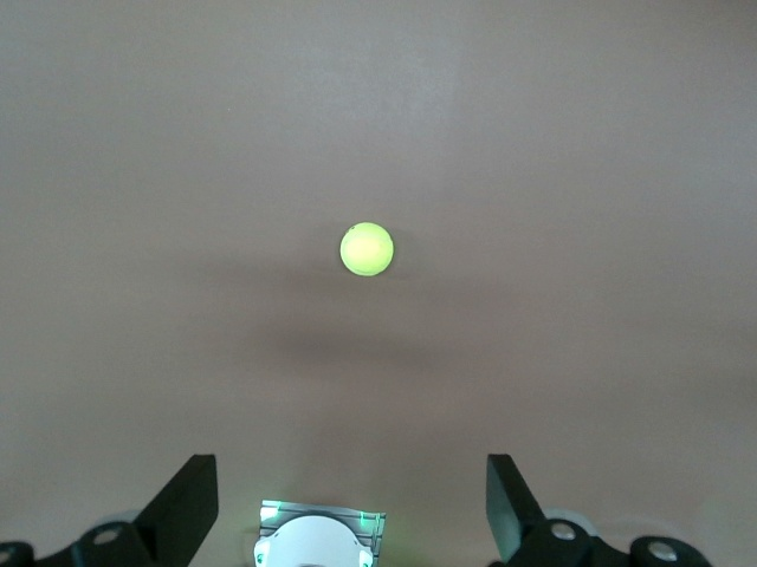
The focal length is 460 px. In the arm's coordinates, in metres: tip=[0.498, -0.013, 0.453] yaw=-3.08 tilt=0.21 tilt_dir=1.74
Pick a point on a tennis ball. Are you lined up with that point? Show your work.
Tennis ball: at (367, 251)
Going straight down, the gripper lands at: (365, 240)
Offset right in the image ≈ 0.002 m
Offset up in the image ≈ -0.012 m
Image right, in the arm's axes = (cos(yaw), sin(yaw)) = (cos(-3.08), sin(-3.08)) = (-0.998, -0.062)
Image up, in the arm's axes = (-sin(yaw), cos(yaw)) = (0.062, -0.998)
Move = offset right · image right + offset up · image up = 0.002 · (-0.998, -0.062) + (-0.012) · (0.062, -0.998) = (-0.003, 0.012) m
Goal = tip + move = (0.498, -0.013) + (-0.003, 0.012) = (0.495, -0.001) m
Distance to move = √((-0.003)² + 0.012²) = 0.012 m
Lined up (within 0.02 m)? 0.012 < 0.02, so yes
